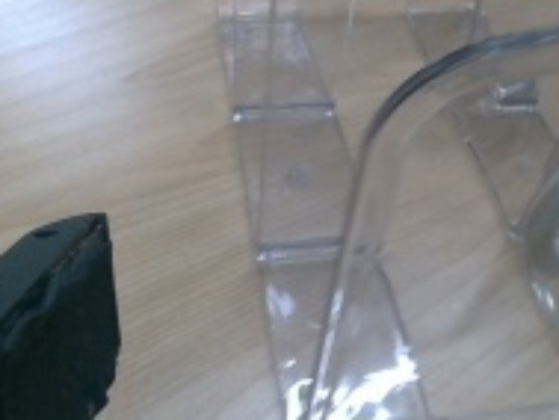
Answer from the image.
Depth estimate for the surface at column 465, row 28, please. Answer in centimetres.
~35.1 centimetres

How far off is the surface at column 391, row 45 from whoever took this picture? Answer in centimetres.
~33.4 centimetres

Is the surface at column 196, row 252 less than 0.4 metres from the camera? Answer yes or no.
yes

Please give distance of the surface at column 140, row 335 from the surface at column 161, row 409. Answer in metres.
~0.028 metres

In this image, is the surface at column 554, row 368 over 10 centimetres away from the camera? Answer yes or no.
yes

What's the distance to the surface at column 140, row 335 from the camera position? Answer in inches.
~8.5 inches

